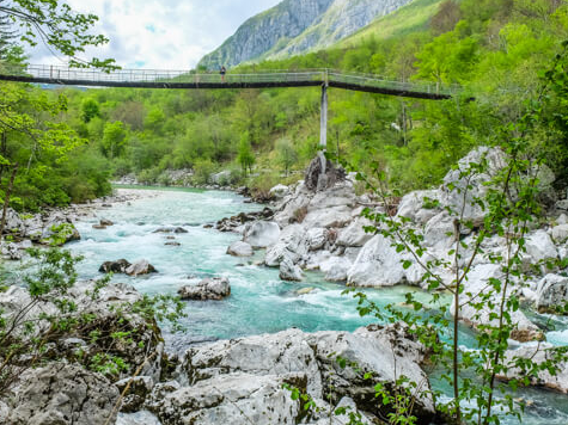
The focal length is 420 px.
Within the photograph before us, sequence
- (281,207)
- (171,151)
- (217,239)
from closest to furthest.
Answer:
(217,239)
(281,207)
(171,151)

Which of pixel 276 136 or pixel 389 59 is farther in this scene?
pixel 276 136

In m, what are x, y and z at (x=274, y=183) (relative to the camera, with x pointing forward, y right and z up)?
(37.76, -0.92, 2.67)

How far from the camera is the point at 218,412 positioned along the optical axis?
3994 mm

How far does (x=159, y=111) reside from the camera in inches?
2987

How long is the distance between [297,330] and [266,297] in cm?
444

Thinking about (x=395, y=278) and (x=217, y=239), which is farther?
(x=217, y=239)

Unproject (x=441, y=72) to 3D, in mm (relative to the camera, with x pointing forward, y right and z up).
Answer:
(29302, 10921, 9779)

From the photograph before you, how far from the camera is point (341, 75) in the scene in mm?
25994

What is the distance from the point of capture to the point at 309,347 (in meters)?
5.56

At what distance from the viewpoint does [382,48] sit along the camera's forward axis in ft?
205

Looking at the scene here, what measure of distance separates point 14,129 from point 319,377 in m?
4.29

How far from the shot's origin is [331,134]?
1471 inches

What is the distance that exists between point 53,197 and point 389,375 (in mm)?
20862

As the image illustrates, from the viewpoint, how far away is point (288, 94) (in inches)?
2458

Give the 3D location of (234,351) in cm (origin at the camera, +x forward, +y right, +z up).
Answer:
(542, -64, -180)

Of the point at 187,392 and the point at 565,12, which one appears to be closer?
the point at 187,392

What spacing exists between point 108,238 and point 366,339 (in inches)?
551

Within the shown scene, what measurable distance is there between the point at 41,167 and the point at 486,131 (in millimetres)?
15865

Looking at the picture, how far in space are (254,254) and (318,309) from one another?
598cm

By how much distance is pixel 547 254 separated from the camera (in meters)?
11.5

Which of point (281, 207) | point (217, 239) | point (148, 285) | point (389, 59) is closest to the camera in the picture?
point (148, 285)

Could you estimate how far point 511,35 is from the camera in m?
23.4
